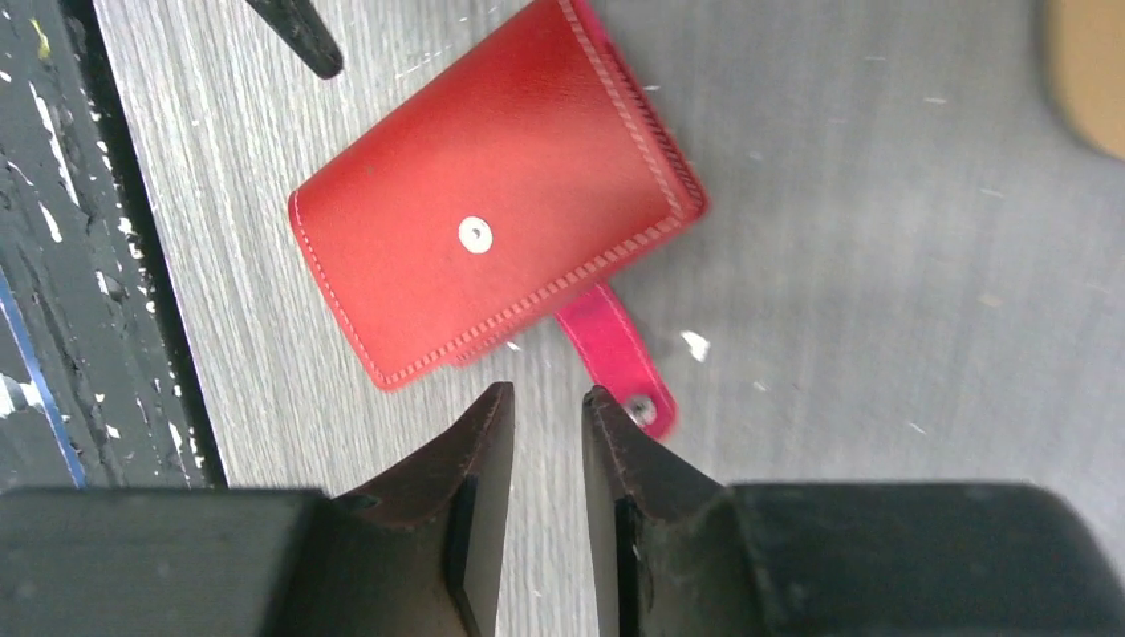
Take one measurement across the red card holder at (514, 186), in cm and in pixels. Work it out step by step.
True size ≈ 7.0 cm
Opposite edges: (418, 93), (555, 310)
Size in the image = sqrt((555 - 418)^2 + (310 - 93)^2) = 257 px
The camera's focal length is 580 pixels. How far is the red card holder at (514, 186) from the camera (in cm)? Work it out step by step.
Depth = focal length * true size / size in the image = 580 * 7.0 / 257 = 15.8 cm
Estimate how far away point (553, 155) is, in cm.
14.1
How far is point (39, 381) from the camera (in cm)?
23.3
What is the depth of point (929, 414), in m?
0.19
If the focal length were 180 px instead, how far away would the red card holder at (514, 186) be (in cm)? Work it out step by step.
Depth = focal length * true size / size in the image = 180 * 7.0 / 257 = 4.9 cm
